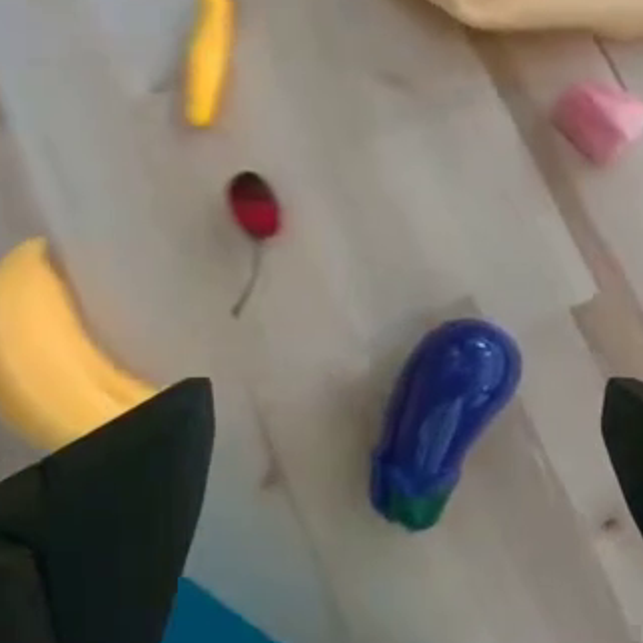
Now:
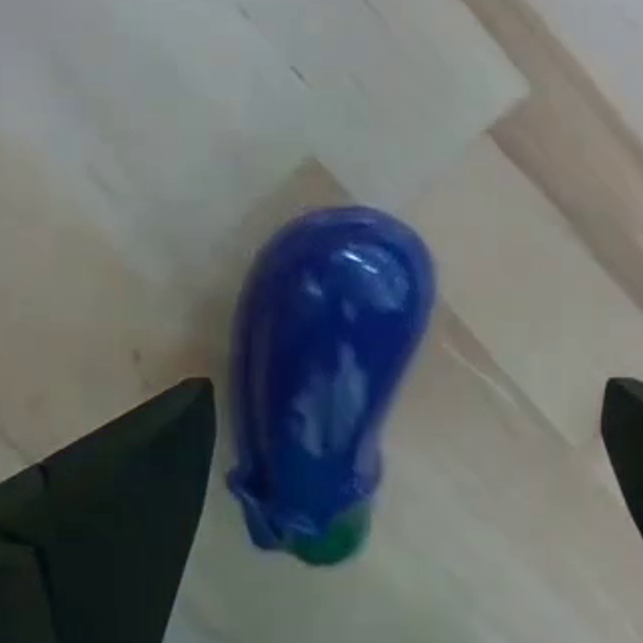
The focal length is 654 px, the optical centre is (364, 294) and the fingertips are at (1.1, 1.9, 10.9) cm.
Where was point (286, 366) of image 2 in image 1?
[430, 394]
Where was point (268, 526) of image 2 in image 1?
[381, 483]
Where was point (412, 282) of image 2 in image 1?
[508, 370]
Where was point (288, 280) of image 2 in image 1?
[443, 347]
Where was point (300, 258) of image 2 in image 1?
[453, 338]
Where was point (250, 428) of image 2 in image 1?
[396, 424]
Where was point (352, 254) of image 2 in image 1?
[481, 343]
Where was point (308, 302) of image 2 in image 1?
[450, 362]
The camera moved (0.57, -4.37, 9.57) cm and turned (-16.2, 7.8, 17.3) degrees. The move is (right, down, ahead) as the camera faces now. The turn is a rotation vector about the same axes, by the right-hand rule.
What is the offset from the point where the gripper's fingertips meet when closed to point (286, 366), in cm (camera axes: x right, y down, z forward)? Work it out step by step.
Same point in image 1: (430, 394)
Lens distortion: small
Corrected for the turn = (430, 394) rotated by (16.2, -7.8, -17.3) degrees = (340, 200)
Disparity in y = 200 - 366 = -166 px
Pixels from centre = 200 - 294 = -94 px
Depth = (focal length · move down - pixels from centre · move ahead) / disparity = (654 · (-4.37) - (-94) · 9.57) / (-166) = (-2857.98 - (-899.58)) / (-166) = -1958.4 / (-166) = 11.8 cm
Right of the camera = (x - centre x) · depth / focal length = (286 - 364) · 11.8 / 654 = -1.4 cm
Down from the camera = (y - centre y) · depth / focal length = (366 - 294) · 11.8 / 654 = 1.3 cm
From the fingertips = (right, down, depth) - fingertips = (-1.4, 1.3, 11.8) - (1.1, 1.9, 10.9) = (-2.5, -0.6, 0.9) cm
If I closed now, would that point be between the fingertips? maybe
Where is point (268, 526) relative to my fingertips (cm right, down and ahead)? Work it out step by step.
Same point in image 1: (381, 483)
Lens distortion: small
Corrected for the turn = (381, 483) rotated by (16.2, -7.8, -17.3) degrees = (320, 296)
Disparity in y = 296 - 526 = -230 px
Pixels from centre = 296 - 294 = 2 px
Depth = (focal length · move down - pixels from centre · move ahead) / disparity = (654 · (-4.37) - 2 · 9.57) / (-230) = (-2857.98 - 19.14) / (-230) = -2877.12 / (-230) = 12.5 cm
Right of the camera = (x - centre x) · depth / focal length = (268 - 364) · 12.5 / 654 = -1.8 cm
Down from the camera = (y - centre y) · depth / focal length = (526 - 294) · 12.5 / 654 = 4.4 cm
From the fingertips = (right, down, depth) - fingertips = (-1.8, 4.4, 12.5) - (1.1, 1.9, 10.9) = (-2.9, 2.5, 1.6) cm
If I closed now, would that point be between the fingertips? no
